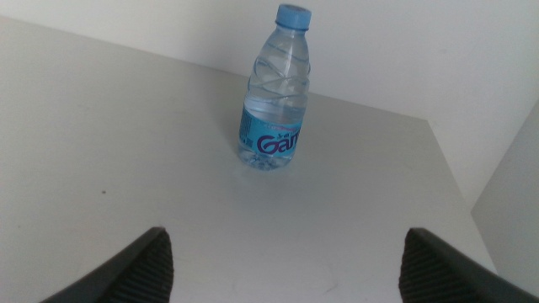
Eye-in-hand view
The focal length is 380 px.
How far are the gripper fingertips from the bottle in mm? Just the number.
271
